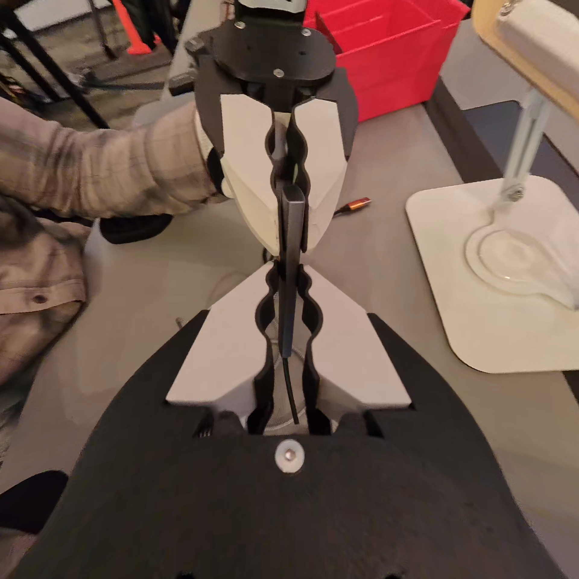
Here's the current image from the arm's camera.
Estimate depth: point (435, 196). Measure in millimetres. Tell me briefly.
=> Maybe 311 mm.
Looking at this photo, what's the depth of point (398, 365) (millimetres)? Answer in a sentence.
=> It's 74 mm away.
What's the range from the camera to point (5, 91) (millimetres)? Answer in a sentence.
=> It's about 2059 mm away.
